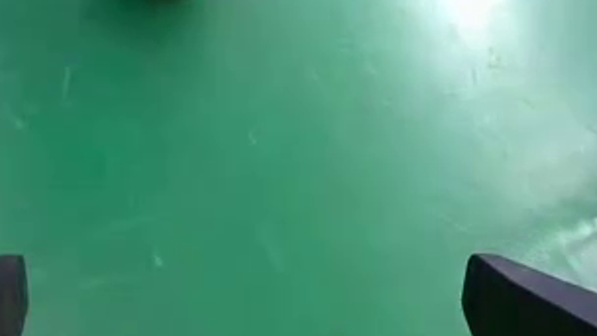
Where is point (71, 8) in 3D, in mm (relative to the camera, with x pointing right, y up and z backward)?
(-112, 78, -302)

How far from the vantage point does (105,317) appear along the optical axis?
0.804 ft

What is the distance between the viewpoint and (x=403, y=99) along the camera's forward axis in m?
0.348

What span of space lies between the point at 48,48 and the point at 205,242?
0.390 ft

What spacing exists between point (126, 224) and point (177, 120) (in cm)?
5.8

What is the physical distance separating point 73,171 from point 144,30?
0.085 metres

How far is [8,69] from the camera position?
10.88 inches

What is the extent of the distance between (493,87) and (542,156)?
4.6cm

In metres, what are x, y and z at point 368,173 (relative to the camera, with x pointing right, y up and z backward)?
(0.032, -0.003, -0.319)

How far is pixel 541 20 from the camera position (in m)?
0.413

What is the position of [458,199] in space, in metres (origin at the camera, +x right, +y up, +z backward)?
(0.078, -0.016, -0.331)

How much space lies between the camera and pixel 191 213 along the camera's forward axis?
27.7 centimetres

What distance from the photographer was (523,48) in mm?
397

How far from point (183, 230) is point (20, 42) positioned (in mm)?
119

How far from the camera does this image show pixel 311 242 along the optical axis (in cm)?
29.2

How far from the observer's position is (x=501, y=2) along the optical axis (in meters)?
0.408

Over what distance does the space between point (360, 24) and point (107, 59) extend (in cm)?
14.3

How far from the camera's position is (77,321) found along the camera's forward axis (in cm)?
24.0
